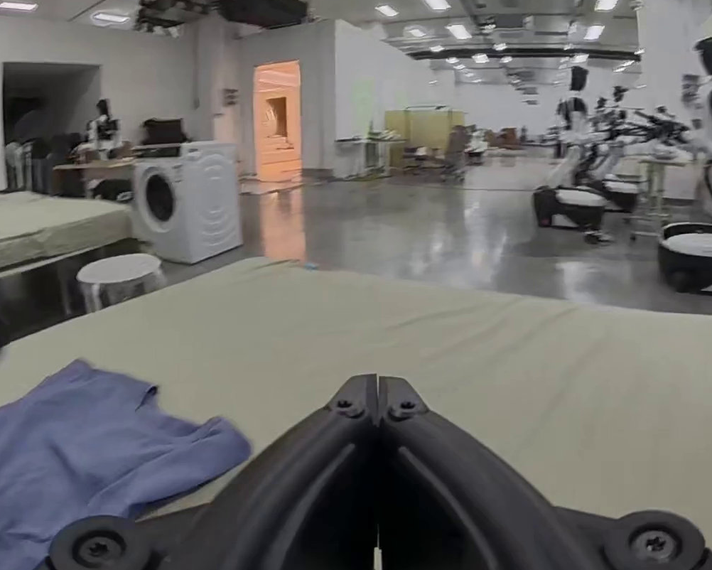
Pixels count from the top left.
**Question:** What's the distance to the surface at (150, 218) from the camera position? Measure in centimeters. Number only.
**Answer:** 274.6

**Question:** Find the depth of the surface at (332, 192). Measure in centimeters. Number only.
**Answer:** 624.5

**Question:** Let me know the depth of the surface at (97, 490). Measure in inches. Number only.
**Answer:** 15.8

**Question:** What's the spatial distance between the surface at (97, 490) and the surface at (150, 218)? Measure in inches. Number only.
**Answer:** 107.6

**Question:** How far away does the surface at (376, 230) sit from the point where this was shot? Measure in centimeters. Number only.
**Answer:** 396.3

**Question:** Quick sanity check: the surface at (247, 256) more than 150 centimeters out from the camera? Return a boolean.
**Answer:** true

